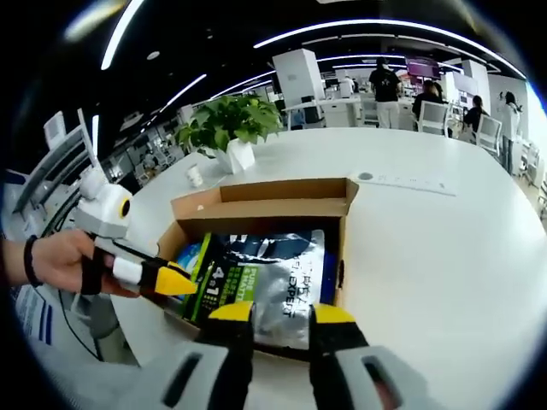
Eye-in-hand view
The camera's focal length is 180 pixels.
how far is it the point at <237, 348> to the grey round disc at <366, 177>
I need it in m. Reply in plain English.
~0.452 metres
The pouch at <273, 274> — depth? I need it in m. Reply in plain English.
Roughly 0.167 metres.
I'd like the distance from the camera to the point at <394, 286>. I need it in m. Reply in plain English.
Close to 0.192 metres.
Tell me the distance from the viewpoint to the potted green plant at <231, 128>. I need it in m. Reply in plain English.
Close to 0.519 metres.
